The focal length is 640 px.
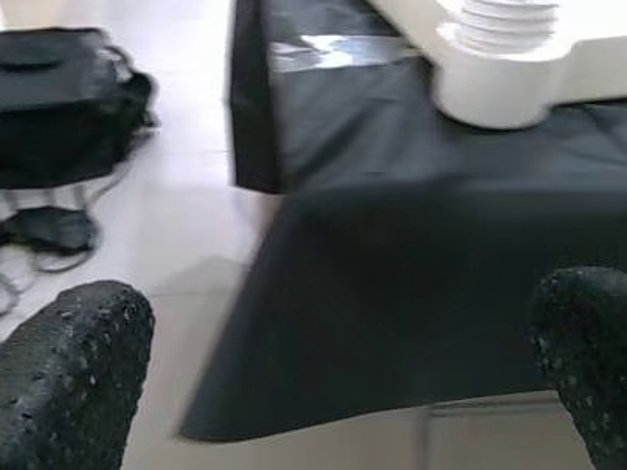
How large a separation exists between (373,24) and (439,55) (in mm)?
102

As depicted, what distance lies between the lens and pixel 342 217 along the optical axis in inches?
10.31

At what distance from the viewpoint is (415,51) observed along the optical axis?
0.359 m

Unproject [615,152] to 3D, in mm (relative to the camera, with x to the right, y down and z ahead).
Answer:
(129, -35, 269)

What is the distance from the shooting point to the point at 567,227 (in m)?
0.249

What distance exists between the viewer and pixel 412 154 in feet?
0.891

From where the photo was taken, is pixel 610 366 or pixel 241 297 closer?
pixel 610 366

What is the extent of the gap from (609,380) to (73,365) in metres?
0.068

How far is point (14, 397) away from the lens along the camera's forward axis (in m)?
0.065

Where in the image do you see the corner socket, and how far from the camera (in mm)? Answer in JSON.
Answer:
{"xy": [500, 78], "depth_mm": 274}

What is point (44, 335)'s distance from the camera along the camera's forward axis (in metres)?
0.076

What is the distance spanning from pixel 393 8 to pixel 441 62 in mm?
102

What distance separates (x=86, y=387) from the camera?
0.242ft

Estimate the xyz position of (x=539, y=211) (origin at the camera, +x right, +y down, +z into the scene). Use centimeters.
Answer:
(8.9, -0.9, 24.9)

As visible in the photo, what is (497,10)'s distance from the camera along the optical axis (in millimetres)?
272

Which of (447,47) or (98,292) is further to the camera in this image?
(447,47)

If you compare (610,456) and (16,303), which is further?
(16,303)
